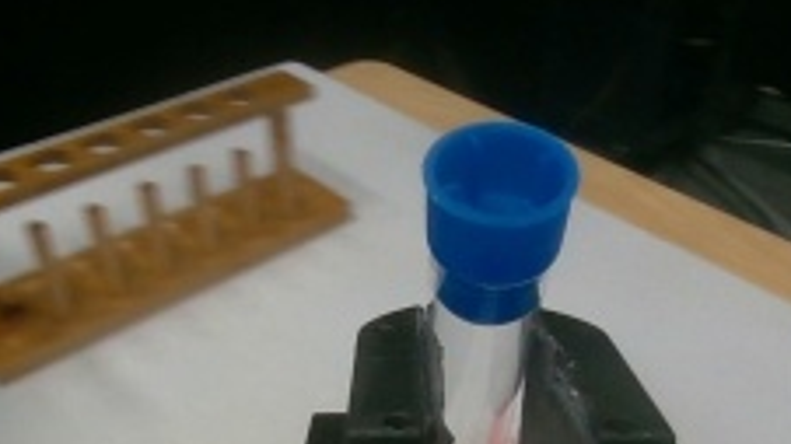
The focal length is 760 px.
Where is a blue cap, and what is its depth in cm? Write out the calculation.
Location: (498, 166)
Edges: (500, 124), (500, 319)
Span in the image = 319 - 124 = 195 px
Real span ≈ 2.0 cm
Distance from the camera = focal length * real span / span in the image = 760 * 2.0 / 195 = 7.8 cm
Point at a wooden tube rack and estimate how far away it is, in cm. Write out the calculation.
Location: (29, 316)
Edges: (97, 128), (161, 305)
Span in the image = sqrt((161 - 97)^2 + (305 - 128)^2) = 188 px
Real span ≈ 10.3 cm
Distance from the camera = focal length * real span / span in the image = 760 * 10.3 / 188 = 41.6 cm
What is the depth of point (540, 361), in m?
0.090
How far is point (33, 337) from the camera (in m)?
0.398
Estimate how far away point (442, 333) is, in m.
0.084
